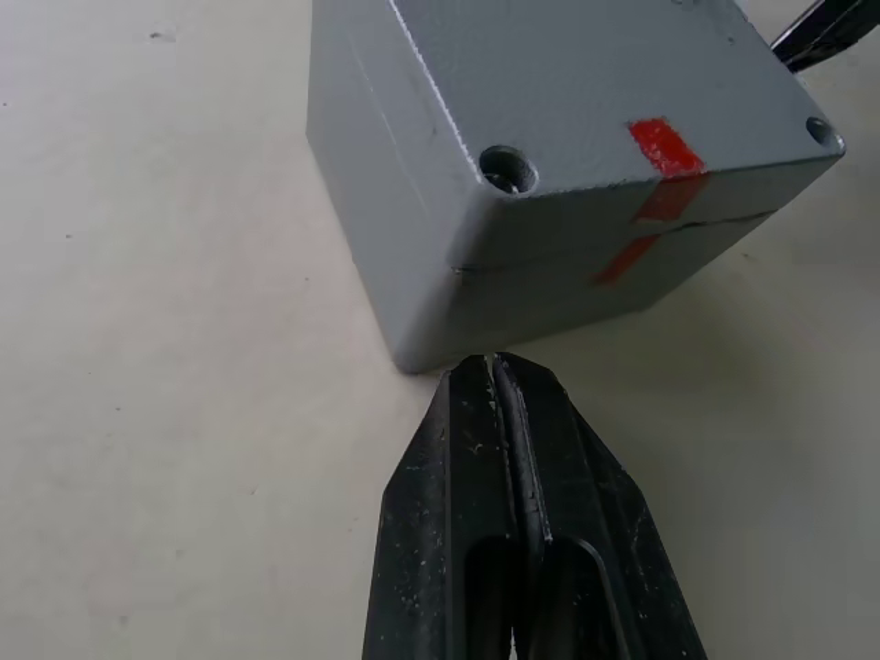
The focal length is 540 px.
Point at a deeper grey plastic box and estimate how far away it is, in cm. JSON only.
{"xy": [472, 267], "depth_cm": 7.8}
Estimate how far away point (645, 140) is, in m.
0.076
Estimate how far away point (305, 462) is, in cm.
10.4
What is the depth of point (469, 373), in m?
0.086
